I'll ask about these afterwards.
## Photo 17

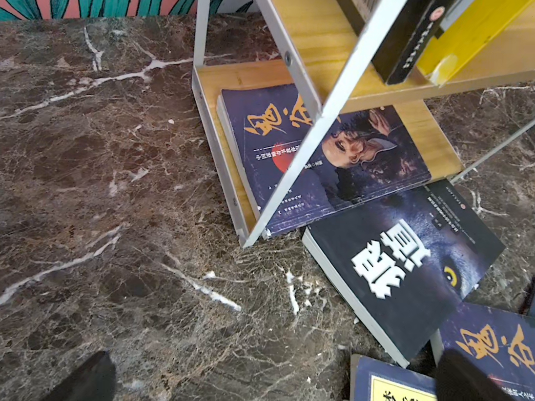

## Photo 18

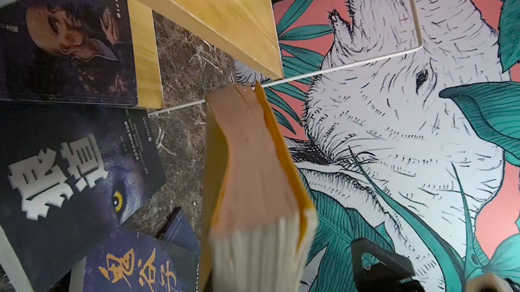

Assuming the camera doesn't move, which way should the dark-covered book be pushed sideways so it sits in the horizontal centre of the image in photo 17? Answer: Left
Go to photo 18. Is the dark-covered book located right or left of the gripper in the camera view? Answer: Left
